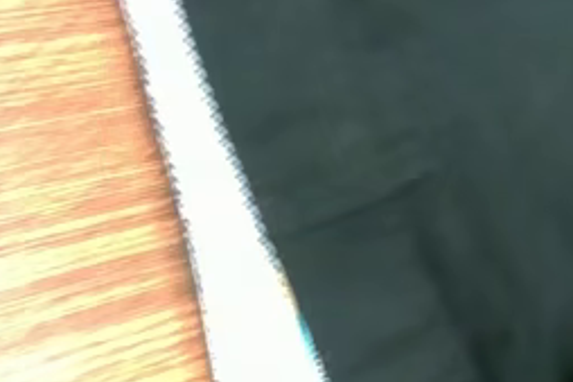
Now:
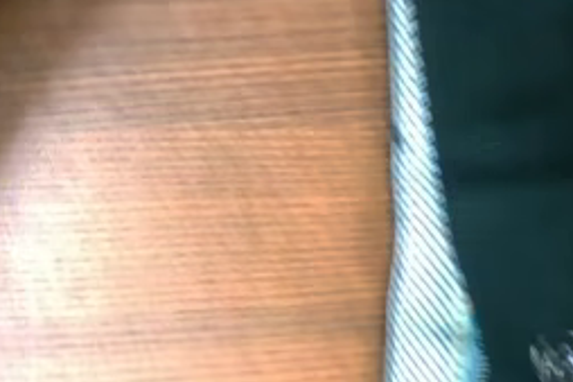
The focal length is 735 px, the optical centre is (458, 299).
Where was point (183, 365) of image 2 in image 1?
out of view
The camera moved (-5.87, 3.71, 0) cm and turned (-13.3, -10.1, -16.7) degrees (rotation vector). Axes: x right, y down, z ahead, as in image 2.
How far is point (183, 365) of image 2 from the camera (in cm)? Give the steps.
Same point in image 1: out of view, so can't triangulate
Depth by eye ≈ 17.6 cm
